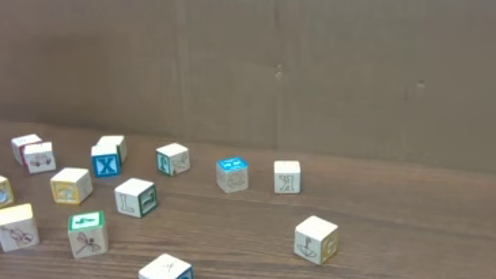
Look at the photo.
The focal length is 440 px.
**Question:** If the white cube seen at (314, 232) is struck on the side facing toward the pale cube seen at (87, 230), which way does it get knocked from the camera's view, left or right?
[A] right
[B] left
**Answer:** A

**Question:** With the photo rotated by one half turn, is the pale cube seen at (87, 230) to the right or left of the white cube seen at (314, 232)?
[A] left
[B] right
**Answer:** B

